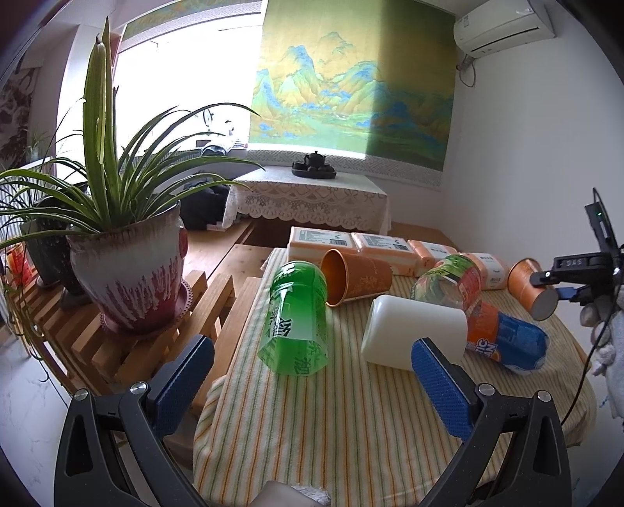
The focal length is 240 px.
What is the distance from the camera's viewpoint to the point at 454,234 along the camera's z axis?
1.555 metres

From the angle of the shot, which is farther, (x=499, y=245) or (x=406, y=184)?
(x=406, y=184)

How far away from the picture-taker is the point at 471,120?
1.194m

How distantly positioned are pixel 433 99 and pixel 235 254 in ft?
5.631

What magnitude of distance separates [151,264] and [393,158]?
5.673 ft

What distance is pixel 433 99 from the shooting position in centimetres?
128.5

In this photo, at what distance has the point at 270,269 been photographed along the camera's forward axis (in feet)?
1.277

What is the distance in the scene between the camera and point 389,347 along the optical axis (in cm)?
20.5

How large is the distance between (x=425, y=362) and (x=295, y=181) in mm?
1070

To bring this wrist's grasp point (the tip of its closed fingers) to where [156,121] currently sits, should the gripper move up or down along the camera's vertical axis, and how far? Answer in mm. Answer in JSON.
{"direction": "up", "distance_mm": 210}

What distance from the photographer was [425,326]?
20.0cm

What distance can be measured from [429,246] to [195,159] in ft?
1.388

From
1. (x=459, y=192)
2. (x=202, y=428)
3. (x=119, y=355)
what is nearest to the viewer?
(x=202, y=428)

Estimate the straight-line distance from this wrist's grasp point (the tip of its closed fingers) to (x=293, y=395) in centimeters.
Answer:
10.9

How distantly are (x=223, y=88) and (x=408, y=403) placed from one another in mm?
2055

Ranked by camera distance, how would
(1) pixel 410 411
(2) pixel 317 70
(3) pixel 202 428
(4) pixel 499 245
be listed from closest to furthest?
(3) pixel 202 428 < (1) pixel 410 411 < (4) pixel 499 245 < (2) pixel 317 70

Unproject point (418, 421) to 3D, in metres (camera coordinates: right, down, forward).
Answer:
(0.099, 0.146, 0.174)

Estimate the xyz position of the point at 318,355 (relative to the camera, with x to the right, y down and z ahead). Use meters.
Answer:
(0.004, 0.078, 0.200)

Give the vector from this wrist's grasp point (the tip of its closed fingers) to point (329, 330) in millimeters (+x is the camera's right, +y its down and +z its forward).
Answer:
(20, 43, 151)

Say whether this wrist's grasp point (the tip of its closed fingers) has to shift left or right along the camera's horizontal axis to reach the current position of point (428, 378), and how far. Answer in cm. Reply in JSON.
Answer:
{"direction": "right", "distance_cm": 5.1}

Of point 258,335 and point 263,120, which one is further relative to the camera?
point 263,120

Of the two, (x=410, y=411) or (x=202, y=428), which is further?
(x=410, y=411)

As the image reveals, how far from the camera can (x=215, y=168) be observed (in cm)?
161.6

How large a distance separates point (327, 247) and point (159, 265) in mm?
250

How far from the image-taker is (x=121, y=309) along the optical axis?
0.199 metres

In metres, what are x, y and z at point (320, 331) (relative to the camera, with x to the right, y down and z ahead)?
(0.007, 0.060, 0.214)

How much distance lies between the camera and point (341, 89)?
132.5 centimetres
